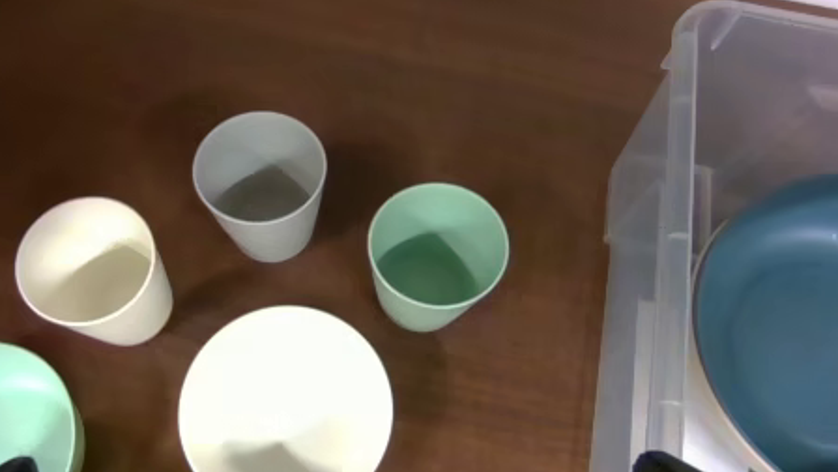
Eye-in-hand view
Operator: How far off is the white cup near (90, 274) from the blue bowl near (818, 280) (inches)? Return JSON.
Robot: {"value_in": 18.8}
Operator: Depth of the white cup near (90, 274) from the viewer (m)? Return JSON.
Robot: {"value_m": 0.385}
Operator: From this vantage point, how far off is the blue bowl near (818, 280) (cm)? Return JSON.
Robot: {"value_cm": 40.1}
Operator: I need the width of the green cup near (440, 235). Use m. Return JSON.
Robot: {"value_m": 0.083}
